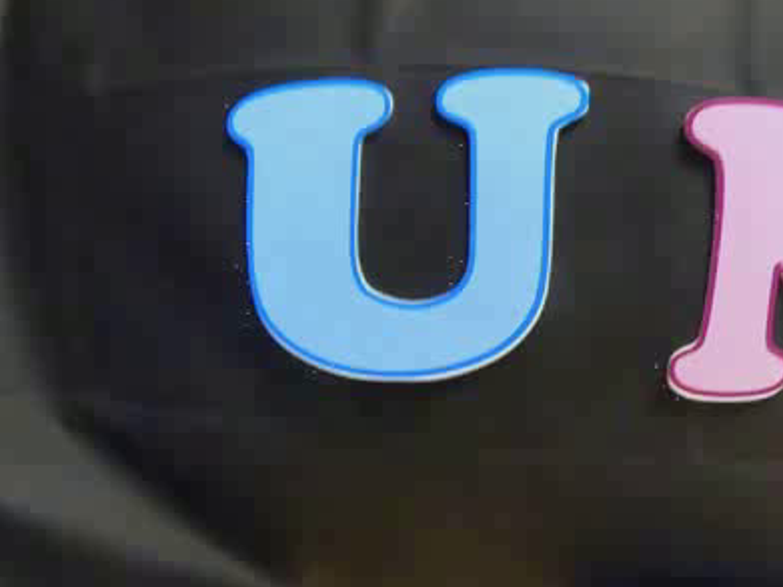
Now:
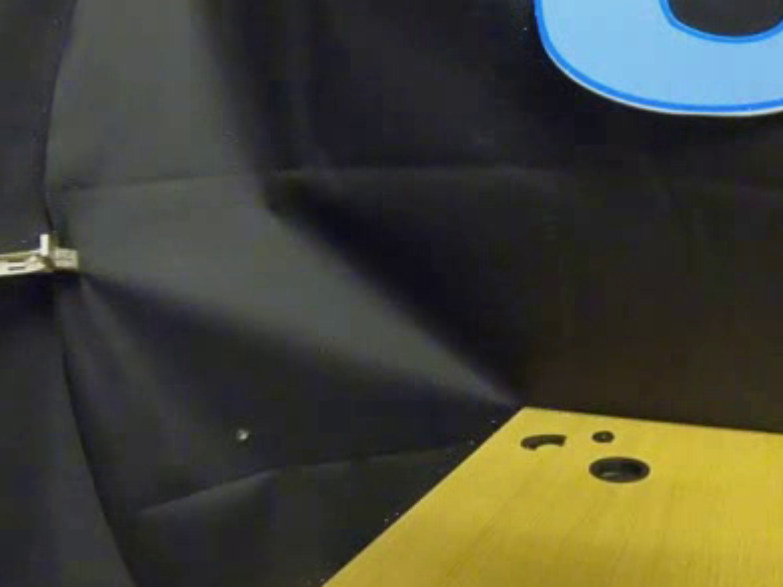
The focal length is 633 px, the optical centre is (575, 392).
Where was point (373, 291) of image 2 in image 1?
[153, 499]
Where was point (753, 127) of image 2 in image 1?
[440, 387]
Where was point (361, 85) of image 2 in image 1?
[126, 322]
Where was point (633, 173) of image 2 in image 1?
[344, 417]
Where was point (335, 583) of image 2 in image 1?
out of view
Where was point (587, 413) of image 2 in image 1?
out of view
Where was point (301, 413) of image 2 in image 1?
out of view
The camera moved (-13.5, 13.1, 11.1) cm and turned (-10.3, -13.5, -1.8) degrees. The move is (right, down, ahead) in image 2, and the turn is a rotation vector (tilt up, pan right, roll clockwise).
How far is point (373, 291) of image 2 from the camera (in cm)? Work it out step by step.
Same point in image 1: (153, 499)
Lens distortion: too large to triangulate
Depth ≈ 64.7 cm
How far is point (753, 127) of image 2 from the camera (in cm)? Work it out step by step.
Same point in image 1: (440, 387)
Lens distortion: too large to triangulate
Depth ≈ 48.2 cm
